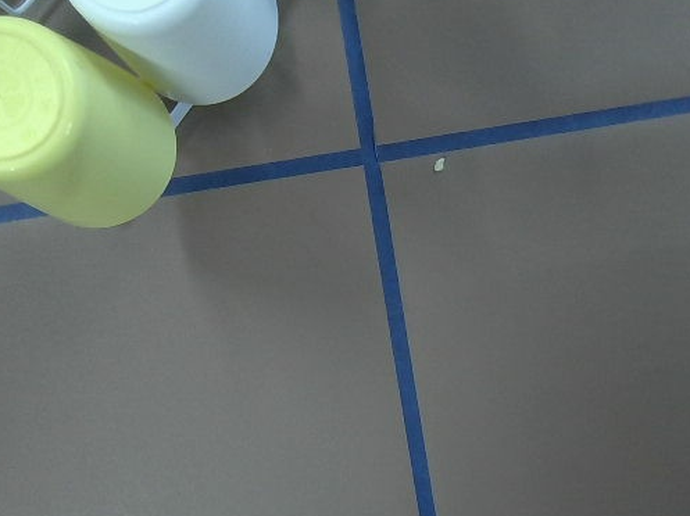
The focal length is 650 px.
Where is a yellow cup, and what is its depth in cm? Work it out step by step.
Pixel: (43, 119)
Opposite edges: (10, 194), (87, 50)
Span in pixels = √((87 - 10)² + (194 - 50)²) = 163 px
True span ≈ 6.0 cm
Distance = focal length · true span / span in pixels = 650 · 6.0 / 163 = 23.9 cm
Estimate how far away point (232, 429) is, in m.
0.388
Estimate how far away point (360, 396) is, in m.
0.388
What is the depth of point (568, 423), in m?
0.389
